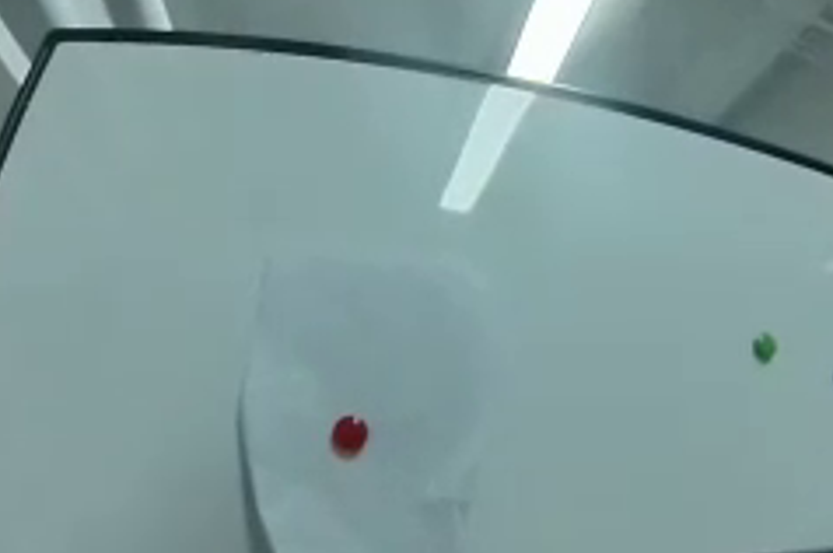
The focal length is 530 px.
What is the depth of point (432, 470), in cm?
43.9
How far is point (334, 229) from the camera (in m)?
0.480
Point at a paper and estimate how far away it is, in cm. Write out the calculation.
Position in the image: (365, 467)
Endpoints: (243, 425), (481, 425)
Apparent size = 481 − 243 = 238 px
Physical size ≈ 20.3 cm
Distance = focal length × physical size / apparent size = 530 × 20.3 / 238 = 45.2 cm
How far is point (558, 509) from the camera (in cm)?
45.3
